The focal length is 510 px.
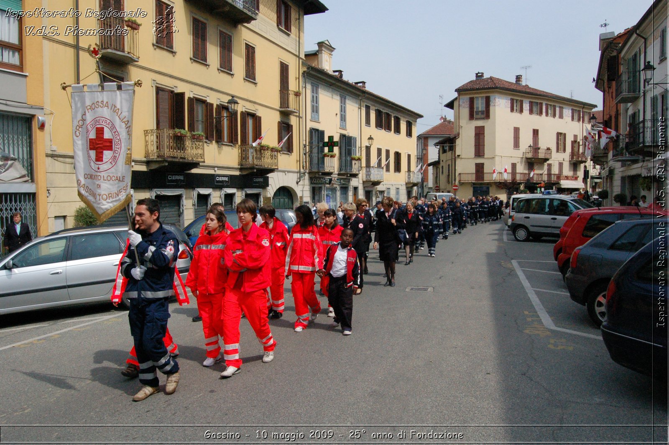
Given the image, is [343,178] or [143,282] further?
[343,178]

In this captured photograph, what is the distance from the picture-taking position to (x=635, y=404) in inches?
174

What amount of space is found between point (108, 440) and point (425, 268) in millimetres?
10529

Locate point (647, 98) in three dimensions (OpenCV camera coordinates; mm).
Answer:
(14595, -5789, 23703)

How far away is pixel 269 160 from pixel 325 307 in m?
18.3

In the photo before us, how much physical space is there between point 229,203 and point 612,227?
19.3 metres

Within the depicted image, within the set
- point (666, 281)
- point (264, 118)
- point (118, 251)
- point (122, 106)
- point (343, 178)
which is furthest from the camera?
point (343, 178)

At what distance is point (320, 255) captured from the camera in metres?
7.20

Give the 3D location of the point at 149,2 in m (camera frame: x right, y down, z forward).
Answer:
(-6.87, -8.16, 18.84)

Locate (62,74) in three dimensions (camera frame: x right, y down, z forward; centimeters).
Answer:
(-827, -450, 1545)

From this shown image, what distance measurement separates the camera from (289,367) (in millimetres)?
5461

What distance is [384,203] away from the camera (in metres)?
11.1

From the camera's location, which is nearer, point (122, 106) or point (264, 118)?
point (122, 106)

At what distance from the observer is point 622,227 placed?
23.7 ft

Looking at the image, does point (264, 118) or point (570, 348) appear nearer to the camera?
point (570, 348)

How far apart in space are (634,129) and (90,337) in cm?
2481

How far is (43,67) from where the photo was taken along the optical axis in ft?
48.6

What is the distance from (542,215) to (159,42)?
16577 millimetres

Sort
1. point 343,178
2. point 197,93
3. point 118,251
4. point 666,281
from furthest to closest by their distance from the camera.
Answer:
point 343,178, point 197,93, point 118,251, point 666,281

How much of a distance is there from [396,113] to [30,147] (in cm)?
3505

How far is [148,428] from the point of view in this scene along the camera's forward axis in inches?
159

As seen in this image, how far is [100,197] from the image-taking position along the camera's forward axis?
5.60 meters

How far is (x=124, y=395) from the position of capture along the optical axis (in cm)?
480
